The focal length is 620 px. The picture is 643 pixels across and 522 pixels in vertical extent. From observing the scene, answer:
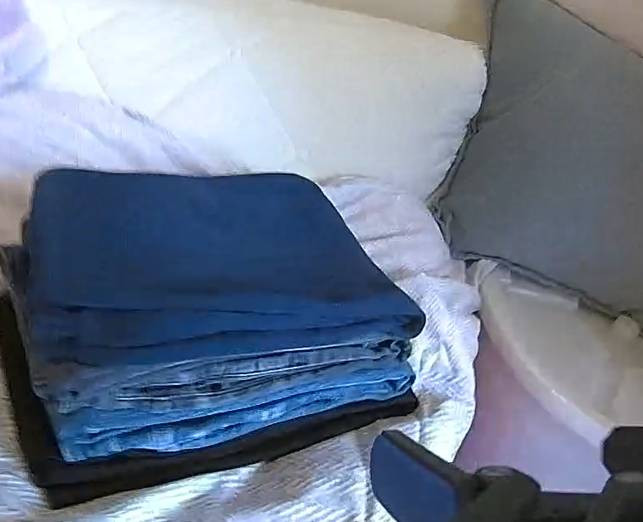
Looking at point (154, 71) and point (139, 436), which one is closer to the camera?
point (139, 436)

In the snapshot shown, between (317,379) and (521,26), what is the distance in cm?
55.7

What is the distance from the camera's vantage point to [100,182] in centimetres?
50.8

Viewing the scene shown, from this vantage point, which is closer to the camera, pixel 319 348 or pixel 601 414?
pixel 319 348

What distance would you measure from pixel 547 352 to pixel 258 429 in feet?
1.303

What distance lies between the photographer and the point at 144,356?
406 mm

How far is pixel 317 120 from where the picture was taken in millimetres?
741

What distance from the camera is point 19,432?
16.46 inches

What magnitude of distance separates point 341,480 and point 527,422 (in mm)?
331

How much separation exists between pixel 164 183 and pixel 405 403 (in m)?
0.291

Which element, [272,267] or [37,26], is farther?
[37,26]

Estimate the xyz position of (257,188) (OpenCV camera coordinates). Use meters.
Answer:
(-0.061, -0.070, 0.600)

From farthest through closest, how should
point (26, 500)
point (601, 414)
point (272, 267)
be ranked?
1. point (601, 414)
2. point (272, 267)
3. point (26, 500)

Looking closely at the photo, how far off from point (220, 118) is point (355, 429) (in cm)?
40.6

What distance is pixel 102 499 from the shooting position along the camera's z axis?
407 millimetres

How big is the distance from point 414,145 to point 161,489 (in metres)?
0.515

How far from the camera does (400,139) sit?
2.488ft

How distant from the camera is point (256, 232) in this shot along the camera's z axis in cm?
53.2

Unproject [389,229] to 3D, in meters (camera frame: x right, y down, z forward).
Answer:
(0.077, -0.036, 0.707)

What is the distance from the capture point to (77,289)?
39.3cm

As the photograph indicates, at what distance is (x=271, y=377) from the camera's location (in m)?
0.468

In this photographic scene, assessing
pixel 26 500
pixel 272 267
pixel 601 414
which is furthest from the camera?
pixel 601 414

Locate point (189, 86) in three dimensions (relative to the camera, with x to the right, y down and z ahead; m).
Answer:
(-0.152, -0.212, 0.722)
